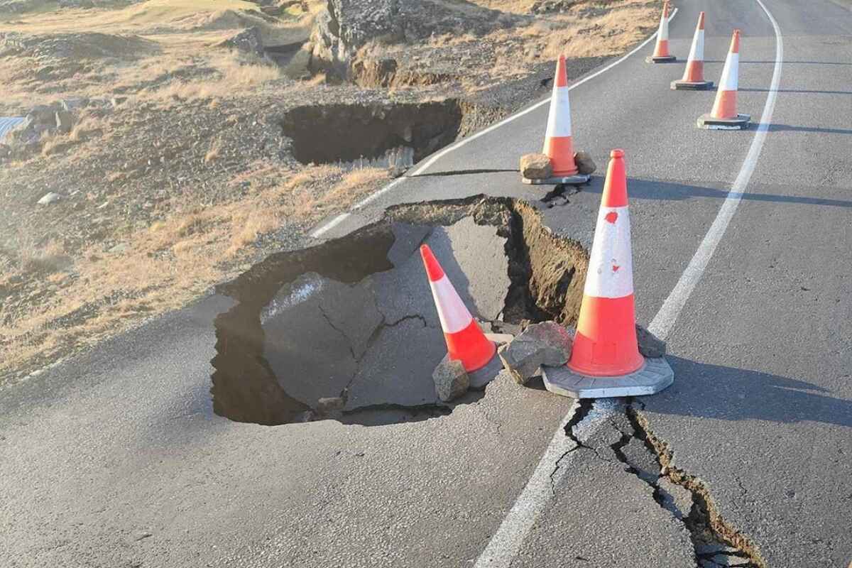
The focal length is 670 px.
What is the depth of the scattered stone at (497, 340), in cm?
483.6
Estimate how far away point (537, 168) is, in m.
6.891
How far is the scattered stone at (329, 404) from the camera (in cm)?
521.5
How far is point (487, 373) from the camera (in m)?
4.418
